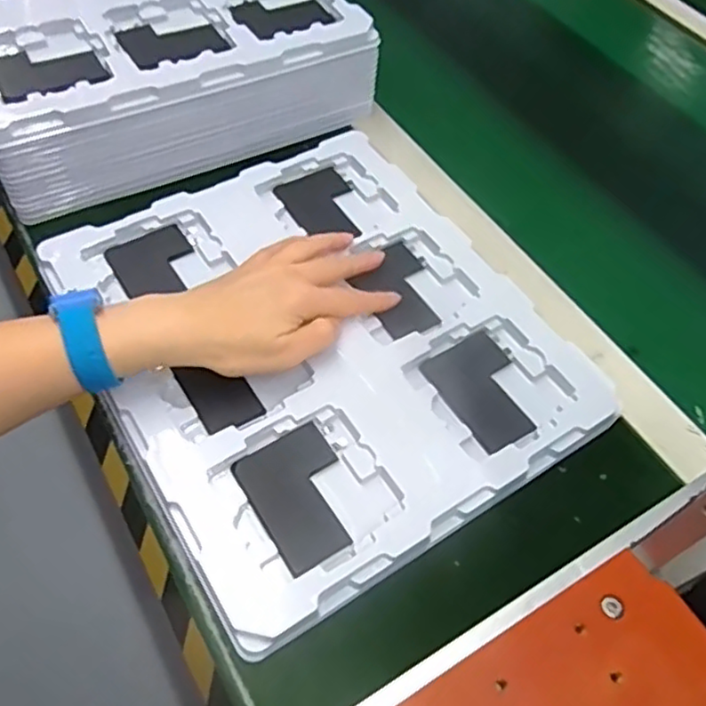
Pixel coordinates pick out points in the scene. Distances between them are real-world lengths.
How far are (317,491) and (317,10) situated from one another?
16.68 inches

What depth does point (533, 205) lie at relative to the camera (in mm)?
1411

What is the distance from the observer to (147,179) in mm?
535

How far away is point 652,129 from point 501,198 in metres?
0.321

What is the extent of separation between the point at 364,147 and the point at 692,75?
0.978 m

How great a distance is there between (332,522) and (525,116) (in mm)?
1172

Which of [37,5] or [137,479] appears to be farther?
[37,5]

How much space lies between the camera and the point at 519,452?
39.9 cm

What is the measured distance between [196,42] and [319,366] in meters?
0.300

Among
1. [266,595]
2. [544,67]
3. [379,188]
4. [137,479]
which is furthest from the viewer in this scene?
[544,67]

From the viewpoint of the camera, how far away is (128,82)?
483 mm

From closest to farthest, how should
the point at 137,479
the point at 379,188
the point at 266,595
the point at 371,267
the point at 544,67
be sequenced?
1. the point at 266,595
2. the point at 137,479
3. the point at 371,267
4. the point at 379,188
5. the point at 544,67

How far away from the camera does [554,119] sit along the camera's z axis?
4.294ft

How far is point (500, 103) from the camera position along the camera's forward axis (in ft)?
4.431

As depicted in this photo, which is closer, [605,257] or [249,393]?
[249,393]

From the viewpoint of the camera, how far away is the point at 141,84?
1.584 feet

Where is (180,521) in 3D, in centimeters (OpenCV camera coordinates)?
(-9.7, 9.4, 36.5)

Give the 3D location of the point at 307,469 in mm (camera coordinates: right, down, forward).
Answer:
(-28, 70, 393)

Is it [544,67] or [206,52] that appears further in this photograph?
[544,67]

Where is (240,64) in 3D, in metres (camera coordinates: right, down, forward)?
(-0.087, -0.222, 0.503)

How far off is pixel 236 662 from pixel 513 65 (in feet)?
4.143

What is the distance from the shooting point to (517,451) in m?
0.399

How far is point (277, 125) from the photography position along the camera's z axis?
22.28 inches
